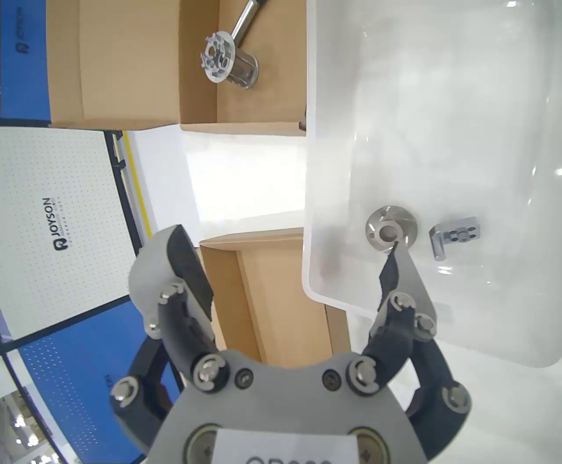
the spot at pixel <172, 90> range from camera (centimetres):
27.9
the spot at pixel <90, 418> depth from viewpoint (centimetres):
129.0
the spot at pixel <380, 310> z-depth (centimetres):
8.5
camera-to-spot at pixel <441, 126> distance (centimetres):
19.0
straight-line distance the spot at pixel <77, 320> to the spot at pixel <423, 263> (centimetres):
203.3
